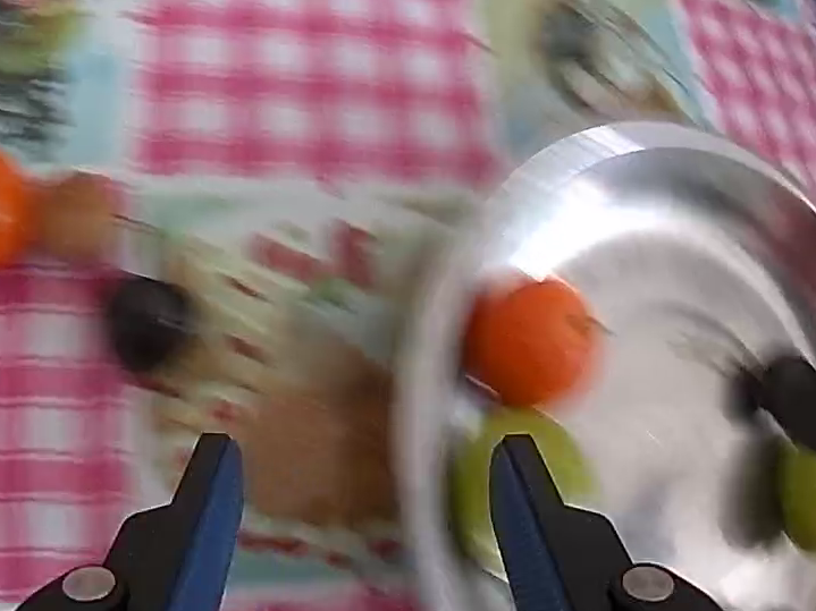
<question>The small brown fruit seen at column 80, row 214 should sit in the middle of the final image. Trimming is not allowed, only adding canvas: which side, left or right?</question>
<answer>left</answer>
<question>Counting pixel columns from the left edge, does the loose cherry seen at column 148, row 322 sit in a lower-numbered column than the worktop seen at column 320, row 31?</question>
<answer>yes</answer>
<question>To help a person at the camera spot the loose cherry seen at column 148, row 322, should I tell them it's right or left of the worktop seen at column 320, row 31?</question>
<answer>left</answer>
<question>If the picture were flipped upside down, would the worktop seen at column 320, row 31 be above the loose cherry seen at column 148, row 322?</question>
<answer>no</answer>
